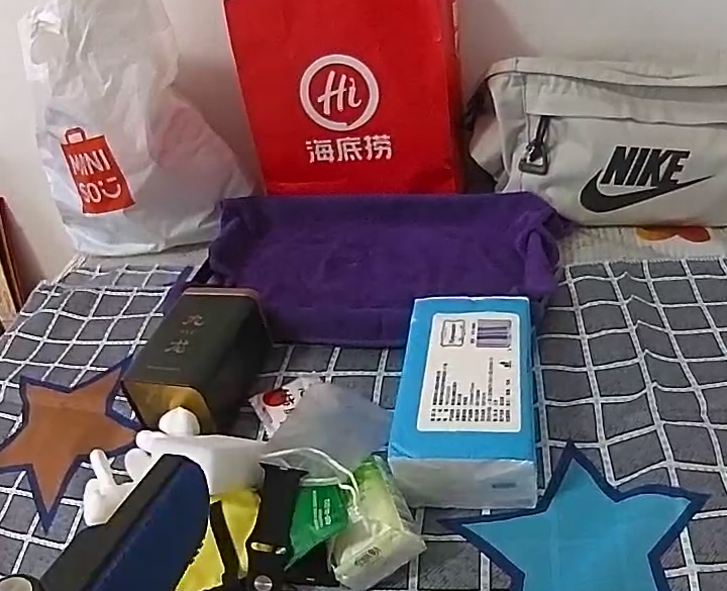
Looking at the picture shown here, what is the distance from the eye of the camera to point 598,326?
50.4 cm

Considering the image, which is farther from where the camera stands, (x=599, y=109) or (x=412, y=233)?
(x=412, y=233)

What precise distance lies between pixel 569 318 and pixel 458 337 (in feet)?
0.458

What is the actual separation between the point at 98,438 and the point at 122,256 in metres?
0.299

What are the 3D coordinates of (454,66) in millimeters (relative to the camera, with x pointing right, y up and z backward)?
(93, 247, -634)

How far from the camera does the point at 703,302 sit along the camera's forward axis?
20.14 inches

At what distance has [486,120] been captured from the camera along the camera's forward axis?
2.207ft

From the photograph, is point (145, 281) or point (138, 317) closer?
point (138, 317)

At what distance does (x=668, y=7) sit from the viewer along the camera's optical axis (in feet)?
2.016

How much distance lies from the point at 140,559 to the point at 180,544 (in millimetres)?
13

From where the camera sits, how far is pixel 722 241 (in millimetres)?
580

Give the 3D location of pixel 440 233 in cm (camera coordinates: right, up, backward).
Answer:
(8.1, 6.5, -65.4)

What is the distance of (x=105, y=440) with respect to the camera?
0.487m

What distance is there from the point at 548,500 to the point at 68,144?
600 mm

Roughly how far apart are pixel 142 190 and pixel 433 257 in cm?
32.5

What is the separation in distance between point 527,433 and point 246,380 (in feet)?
0.794

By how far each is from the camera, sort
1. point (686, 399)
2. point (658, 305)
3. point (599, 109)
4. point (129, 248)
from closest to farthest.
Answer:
point (686, 399)
point (658, 305)
point (599, 109)
point (129, 248)

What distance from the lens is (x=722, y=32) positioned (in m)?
0.615

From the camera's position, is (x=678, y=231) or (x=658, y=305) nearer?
(x=658, y=305)

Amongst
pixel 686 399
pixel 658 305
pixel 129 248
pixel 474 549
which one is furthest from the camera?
pixel 129 248

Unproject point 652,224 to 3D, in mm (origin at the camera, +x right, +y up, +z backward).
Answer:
(312, 77, -621)

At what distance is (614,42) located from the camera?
65.5 cm

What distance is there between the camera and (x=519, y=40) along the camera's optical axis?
0.679 meters
